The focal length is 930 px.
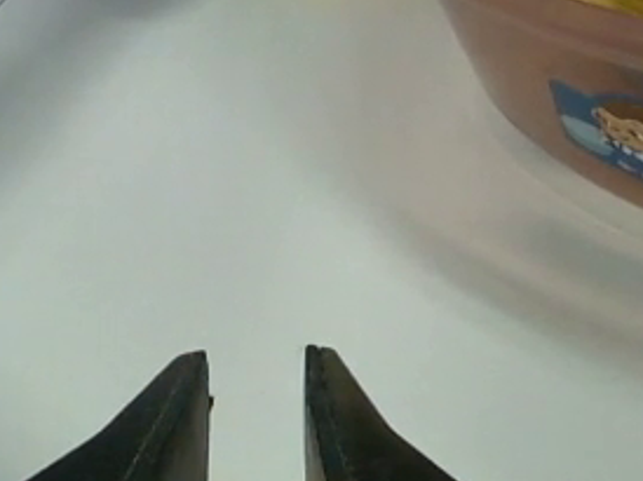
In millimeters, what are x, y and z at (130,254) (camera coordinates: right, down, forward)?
(-110, 8, 530)

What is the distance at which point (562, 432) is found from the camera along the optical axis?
1.266ft

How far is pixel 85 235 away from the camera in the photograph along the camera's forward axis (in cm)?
55.3

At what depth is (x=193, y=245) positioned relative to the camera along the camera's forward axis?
1.694 ft

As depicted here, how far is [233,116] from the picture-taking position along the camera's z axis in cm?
55.9

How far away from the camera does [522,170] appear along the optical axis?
1.516 feet

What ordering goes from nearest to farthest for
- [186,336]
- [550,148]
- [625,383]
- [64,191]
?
[625,383] → [550,148] → [186,336] → [64,191]

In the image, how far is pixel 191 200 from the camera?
1.755 feet

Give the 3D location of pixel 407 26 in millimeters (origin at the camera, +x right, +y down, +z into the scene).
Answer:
(50, -124, 545)

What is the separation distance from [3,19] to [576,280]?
0.50 meters

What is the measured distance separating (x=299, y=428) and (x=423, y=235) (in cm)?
11.3

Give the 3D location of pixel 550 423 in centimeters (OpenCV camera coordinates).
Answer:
(9.5, 7.6, 38.9)

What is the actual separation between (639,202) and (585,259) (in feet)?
0.11

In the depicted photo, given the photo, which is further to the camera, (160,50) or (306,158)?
(160,50)

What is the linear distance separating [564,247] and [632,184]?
0.05m

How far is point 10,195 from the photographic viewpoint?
0.60 metres

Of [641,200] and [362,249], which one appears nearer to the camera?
[641,200]

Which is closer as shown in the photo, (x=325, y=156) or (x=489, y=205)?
(x=489, y=205)

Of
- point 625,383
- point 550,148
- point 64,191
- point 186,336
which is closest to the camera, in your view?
point 625,383

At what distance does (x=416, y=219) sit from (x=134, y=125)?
0.21 m

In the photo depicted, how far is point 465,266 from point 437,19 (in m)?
0.17

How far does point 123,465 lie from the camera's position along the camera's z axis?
0.10 metres

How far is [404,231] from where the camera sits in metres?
0.47
